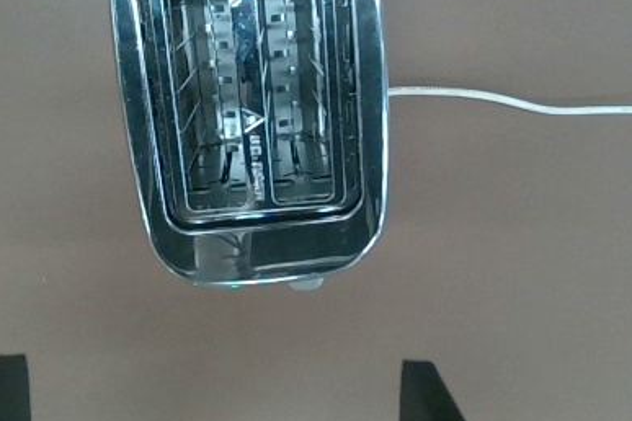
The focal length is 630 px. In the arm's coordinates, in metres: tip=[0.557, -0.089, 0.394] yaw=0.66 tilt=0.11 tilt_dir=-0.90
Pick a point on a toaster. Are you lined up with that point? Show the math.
Toaster: at (250, 118)
Spot straight below the gripper: (239, 159)
Error right in the picture ≈ 0.007 m
Error up in the picture ≈ 0.025 m
Picture right, in the arm's axes = (cos(yaw), sin(yaw)) = (cos(0.66), sin(0.66)) = (0.790, 0.613)
Picture up, in the arm's axes = (-sin(yaw), cos(yaw)) = (-0.613, 0.790)
Move = error right · picture right + error up · picture up = 0.007 · (0.790, 0.613) + 0.025 · (-0.613, 0.790) = (-0.010, 0.024) m
New position = tip + move = (0.557, -0.089) + (-0.010, 0.024) = (0.547, -0.065) m
Distance to move = √((-0.010)² + 0.024²) = 0.026 m
Lined up (within 0.02 m)? 0.026 ≥ 0.02, so no
